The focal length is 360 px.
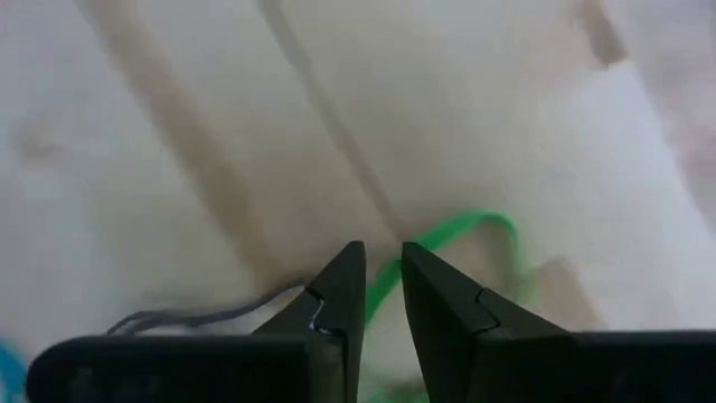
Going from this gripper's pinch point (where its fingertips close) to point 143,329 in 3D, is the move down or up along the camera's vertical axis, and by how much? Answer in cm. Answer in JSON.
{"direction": "down", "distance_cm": 2.2}

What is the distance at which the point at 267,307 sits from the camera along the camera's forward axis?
4.48 inches

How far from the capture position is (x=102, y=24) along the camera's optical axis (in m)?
0.104

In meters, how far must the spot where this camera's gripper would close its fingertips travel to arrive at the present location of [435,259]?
0.019

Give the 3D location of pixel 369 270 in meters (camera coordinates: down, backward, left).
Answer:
(0.022, -0.114, -0.004)

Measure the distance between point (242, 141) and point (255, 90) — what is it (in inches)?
0.62

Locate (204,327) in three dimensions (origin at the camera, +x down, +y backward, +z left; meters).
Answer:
(0.040, -0.114, 0.048)

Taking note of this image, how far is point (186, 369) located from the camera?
0.112 ft

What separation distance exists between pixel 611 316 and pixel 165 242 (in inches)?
5.68

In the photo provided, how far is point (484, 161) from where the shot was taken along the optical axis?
0.365ft

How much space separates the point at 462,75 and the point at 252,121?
6.4cm

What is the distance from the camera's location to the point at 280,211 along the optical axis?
111 millimetres

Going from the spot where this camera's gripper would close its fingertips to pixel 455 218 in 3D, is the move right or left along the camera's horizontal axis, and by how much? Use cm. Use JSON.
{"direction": "right", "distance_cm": 2.0}

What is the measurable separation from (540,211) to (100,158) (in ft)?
0.444

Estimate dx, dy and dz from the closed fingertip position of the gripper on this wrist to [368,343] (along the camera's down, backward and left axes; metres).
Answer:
(0.027, -0.007, 0.007)

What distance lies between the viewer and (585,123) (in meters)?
0.111

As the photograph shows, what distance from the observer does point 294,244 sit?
4.41 inches

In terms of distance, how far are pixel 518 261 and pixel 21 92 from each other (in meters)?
0.157

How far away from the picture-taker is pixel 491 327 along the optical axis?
6.1 centimetres

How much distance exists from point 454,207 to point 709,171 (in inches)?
3.23

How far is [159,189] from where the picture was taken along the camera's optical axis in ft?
0.358

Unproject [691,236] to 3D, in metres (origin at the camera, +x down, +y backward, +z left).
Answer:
(0.012, -0.116, -0.108)
